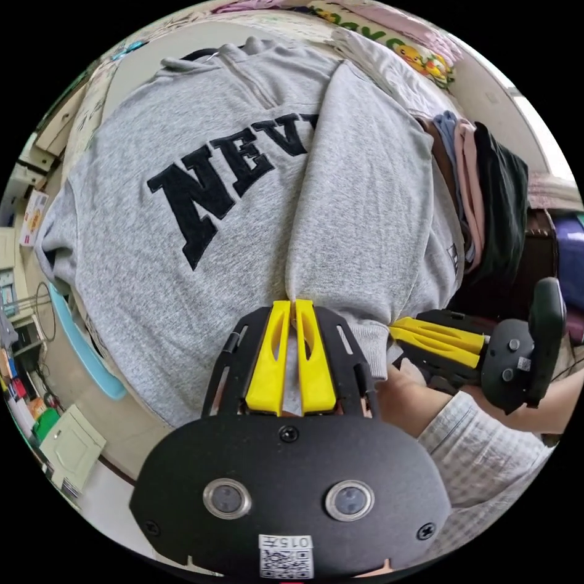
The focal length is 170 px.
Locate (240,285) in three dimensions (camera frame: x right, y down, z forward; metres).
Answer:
(-0.043, -0.006, 0.139)

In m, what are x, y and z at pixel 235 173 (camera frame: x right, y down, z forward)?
(-0.050, -0.105, 0.127)

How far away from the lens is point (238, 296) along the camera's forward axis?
140mm

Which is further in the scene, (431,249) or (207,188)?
(431,249)

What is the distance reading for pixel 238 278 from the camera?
0.139 metres

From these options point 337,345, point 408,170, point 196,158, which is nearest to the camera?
point 337,345

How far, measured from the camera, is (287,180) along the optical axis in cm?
13.7

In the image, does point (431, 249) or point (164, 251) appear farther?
point (431, 249)

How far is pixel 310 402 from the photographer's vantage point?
5.9cm

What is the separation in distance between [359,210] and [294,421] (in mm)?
173

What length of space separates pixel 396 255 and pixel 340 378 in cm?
15.4

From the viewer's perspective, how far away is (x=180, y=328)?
0.131 meters

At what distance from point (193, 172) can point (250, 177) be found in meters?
0.054

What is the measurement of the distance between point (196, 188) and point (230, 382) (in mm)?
152

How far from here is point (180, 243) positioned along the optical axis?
0.407 feet

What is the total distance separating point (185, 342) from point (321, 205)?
0.169 m

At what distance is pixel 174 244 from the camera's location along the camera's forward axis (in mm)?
123

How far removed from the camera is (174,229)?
122 millimetres

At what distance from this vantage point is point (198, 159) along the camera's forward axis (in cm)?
11.7

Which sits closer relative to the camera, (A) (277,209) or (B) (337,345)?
(B) (337,345)

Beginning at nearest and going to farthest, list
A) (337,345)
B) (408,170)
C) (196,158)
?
(337,345) < (196,158) < (408,170)

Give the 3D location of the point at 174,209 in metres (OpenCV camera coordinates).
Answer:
(-0.102, -0.072, 0.120)

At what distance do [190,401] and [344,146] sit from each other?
0.310 m
